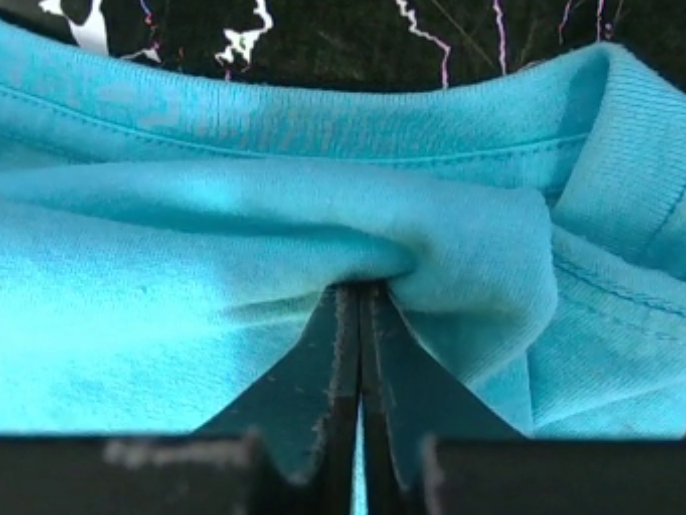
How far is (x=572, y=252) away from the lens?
4.95 inches

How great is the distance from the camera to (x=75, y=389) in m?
0.159

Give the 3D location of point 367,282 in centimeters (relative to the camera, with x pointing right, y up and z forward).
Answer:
(0.4, -0.4, 13.5)

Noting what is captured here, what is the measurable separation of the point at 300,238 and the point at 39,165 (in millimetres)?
58

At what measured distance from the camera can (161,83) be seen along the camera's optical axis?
14.4cm

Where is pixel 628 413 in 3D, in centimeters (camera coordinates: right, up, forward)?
(5.1, -2.8, 14.1)

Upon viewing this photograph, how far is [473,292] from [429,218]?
0.014 meters

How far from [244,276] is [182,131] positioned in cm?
3.3

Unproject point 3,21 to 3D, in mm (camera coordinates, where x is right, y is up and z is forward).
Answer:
(-65, 45, 148)

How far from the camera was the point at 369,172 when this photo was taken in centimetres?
13.0

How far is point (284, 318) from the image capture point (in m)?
0.142

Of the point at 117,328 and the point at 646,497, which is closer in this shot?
the point at 646,497

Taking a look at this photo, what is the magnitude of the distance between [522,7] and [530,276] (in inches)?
1.76

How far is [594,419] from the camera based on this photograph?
14.2 centimetres

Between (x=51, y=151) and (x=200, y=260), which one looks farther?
(x=51, y=151)

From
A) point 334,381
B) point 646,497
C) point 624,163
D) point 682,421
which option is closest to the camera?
point 646,497

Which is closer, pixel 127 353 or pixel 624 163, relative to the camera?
pixel 624 163

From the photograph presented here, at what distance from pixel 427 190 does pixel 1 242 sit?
72mm

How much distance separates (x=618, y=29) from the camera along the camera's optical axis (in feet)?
0.410

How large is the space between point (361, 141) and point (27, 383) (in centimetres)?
8.2

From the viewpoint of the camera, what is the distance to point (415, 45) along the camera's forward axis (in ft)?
0.440

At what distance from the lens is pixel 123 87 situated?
0.146m

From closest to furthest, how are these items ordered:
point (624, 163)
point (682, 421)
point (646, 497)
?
1. point (646, 497)
2. point (624, 163)
3. point (682, 421)
